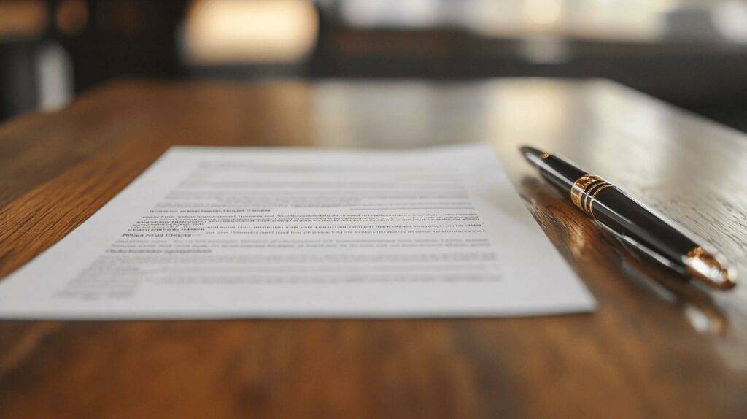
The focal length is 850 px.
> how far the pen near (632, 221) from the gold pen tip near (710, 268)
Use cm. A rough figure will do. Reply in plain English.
Between the pen near (632, 221) and the gold pen tip near (710, 268), the distance is 5 cm.
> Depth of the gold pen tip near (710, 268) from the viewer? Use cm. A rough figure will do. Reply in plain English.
In camera coordinates, the gold pen tip near (710, 268) has a depth of 34 cm.
